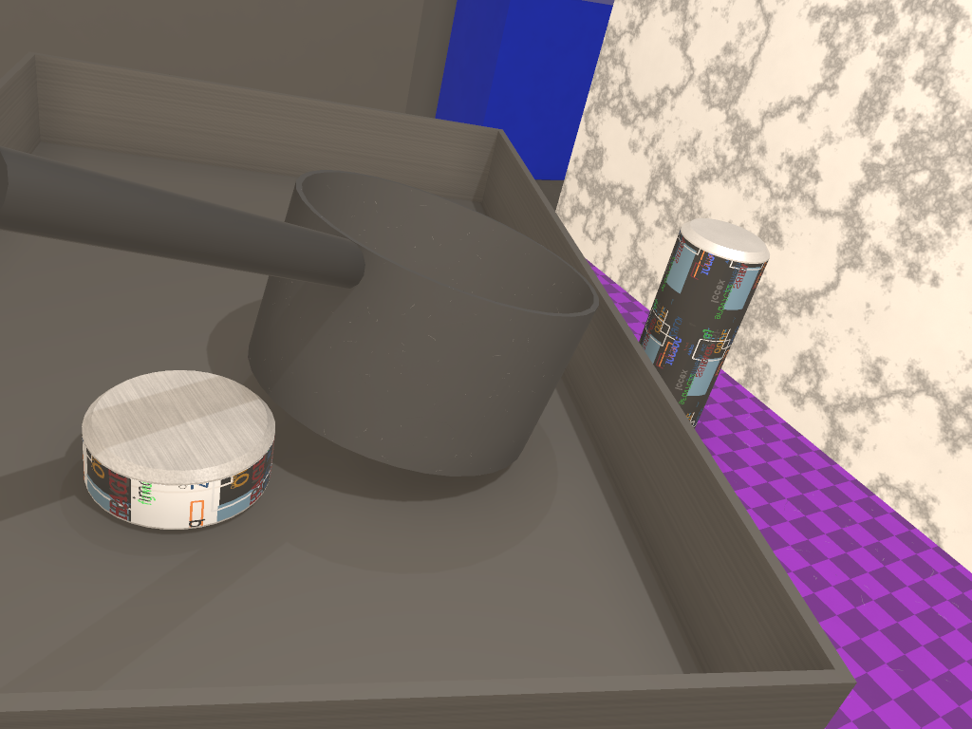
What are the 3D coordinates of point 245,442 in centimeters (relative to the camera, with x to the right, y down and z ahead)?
(-11.1, 3.6, 38.0)

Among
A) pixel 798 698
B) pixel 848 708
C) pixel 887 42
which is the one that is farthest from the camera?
pixel 887 42

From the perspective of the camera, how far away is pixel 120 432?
14.46 inches

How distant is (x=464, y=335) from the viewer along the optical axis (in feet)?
1.218

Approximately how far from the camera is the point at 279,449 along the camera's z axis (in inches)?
17.11

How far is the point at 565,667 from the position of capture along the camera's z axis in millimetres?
356

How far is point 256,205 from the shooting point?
68.6 cm

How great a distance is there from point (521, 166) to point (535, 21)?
6.617ft

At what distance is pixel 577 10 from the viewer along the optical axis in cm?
255.7

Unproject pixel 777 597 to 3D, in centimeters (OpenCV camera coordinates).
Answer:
(11.5, 9.1, 32.4)

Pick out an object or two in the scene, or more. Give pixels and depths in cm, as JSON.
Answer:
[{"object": "pot", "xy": [378, 319], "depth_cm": 37.0}]

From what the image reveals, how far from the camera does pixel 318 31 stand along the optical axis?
36.98 inches

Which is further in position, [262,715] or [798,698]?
[798,698]

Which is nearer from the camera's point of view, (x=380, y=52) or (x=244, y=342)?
(x=244, y=342)

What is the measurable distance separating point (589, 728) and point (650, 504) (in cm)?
17.3

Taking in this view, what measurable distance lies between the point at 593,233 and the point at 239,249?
0.788 m

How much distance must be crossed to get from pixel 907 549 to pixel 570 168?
27.41 inches

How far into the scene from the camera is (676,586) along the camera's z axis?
39.9 cm
